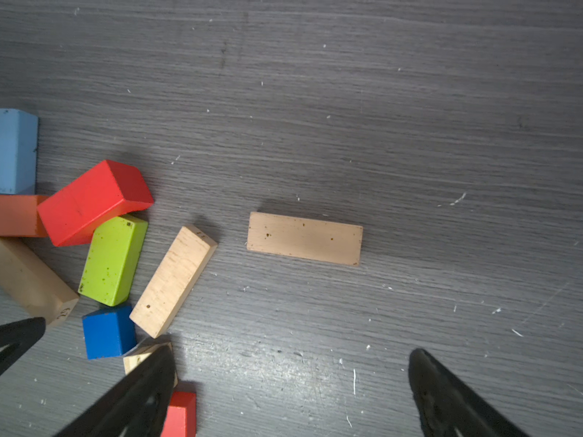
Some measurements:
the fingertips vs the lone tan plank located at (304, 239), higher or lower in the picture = lower
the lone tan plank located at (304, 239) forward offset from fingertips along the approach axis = 3 inches
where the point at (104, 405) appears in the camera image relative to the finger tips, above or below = below
